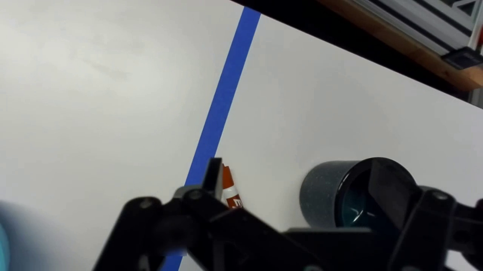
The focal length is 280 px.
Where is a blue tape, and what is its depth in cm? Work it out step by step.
Position in the image: (210, 136)
Edges: (214, 95), (232, 101)
Apparent size = sqrt((232 - 214)^2 + (101 - 95)^2) = 19 px
True size: about 2.3 cm
Depth = focal length * true size / apparent size = 280 * 2.3 / 19 = 33.9 cm
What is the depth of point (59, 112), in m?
0.300
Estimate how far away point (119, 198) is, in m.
0.309
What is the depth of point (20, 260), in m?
0.285
